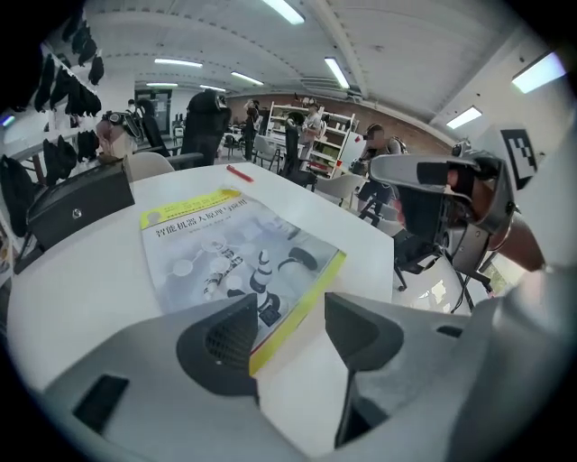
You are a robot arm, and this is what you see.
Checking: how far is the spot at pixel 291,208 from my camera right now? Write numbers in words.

twelve inches

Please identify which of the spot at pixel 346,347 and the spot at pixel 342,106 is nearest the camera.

the spot at pixel 346,347

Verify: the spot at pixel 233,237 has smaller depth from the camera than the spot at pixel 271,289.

no

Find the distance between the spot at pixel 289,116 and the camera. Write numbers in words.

forty-nine inches

